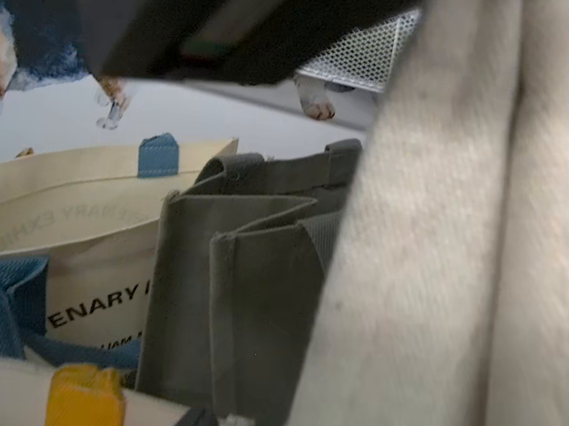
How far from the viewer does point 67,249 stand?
0.34m

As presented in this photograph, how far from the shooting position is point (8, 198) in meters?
0.42

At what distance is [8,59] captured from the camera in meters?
0.76

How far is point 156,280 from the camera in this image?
1.096 ft

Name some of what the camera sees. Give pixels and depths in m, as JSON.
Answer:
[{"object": "grey bags", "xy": [255, 238], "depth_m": 0.289}]

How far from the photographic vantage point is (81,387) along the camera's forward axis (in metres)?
0.26

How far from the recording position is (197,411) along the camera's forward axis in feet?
0.33

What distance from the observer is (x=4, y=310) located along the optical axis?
331mm

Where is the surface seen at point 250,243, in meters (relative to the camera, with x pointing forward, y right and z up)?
(0.291, -0.017, -0.015)

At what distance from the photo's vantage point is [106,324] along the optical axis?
395mm

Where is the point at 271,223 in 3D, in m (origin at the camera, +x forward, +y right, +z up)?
(0.308, -0.005, -0.005)

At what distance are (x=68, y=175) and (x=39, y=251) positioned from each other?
13.8cm
